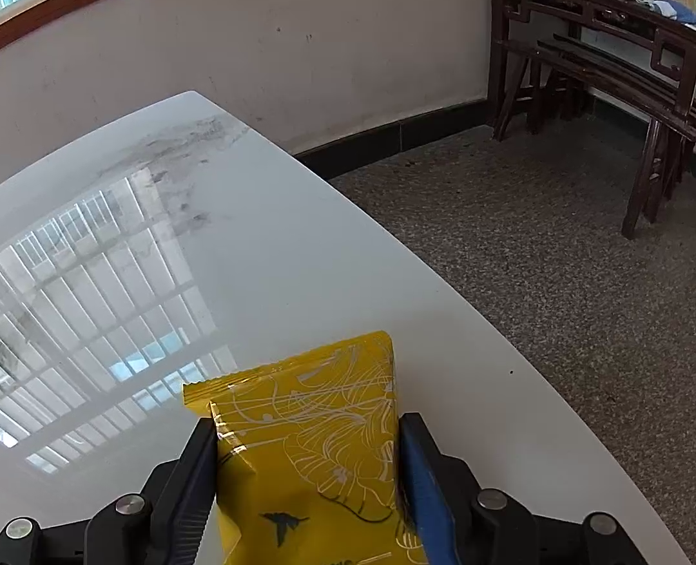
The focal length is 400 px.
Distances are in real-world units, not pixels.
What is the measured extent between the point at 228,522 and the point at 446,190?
56.14 inches

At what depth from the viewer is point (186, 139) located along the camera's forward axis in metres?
0.33

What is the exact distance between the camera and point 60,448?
0.12 metres

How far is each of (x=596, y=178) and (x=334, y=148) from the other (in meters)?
1.16

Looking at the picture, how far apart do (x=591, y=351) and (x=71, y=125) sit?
1476 millimetres

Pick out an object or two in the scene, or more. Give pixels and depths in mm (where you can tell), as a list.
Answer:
- dark wooden side table (620,29)
- yellow snack pouch (323,500): 88 mm

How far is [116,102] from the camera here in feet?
2.81

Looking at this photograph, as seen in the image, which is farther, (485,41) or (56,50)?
(485,41)

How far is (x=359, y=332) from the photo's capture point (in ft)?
0.52

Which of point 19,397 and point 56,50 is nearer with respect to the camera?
point 19,397

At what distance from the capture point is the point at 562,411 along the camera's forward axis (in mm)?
126

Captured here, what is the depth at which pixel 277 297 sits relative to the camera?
0.572ft

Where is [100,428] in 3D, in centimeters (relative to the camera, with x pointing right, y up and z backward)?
(-9.8, -5.7, -12.8)

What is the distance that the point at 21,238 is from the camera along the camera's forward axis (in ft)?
0.81

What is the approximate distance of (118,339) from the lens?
0.16 m

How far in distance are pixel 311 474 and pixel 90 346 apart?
0.439ft

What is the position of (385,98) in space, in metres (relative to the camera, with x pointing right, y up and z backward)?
(0.152, 0.698, -1.391)

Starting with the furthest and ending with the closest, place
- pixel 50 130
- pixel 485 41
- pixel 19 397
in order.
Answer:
pixel 485 41
pixel 50 130
pixel 19 397
